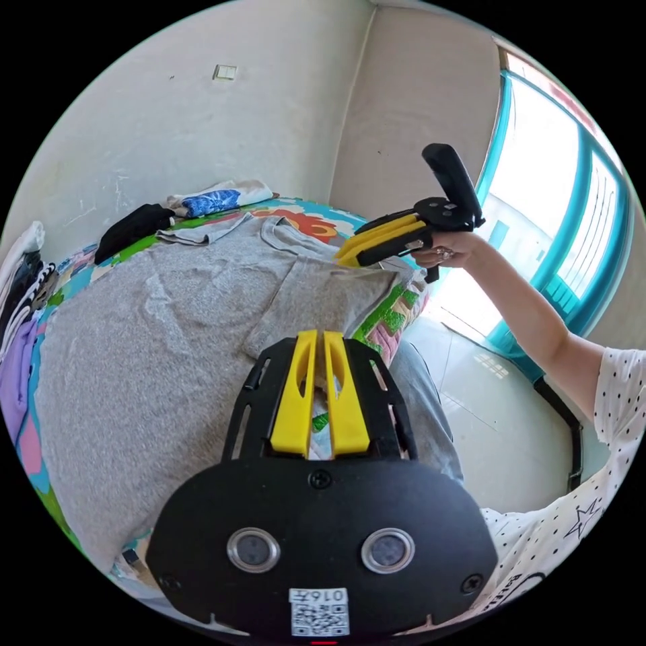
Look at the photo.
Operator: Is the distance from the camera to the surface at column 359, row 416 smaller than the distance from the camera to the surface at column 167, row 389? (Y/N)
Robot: Y.
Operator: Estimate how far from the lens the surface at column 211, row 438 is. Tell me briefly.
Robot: It's roughly 12.6 centimetres from the lens.
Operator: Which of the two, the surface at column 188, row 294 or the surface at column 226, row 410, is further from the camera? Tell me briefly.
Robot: The more distant is the surface at column 188, row 294.
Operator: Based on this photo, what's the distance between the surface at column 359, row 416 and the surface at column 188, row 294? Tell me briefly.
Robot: That's roughly 28.2 centimetres.
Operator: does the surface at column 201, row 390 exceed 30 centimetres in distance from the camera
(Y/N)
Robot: N.
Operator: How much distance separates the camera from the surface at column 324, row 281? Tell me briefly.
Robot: Around 28.7 centimetres.
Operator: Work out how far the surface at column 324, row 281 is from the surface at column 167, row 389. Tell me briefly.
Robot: ~24.8 centimetres
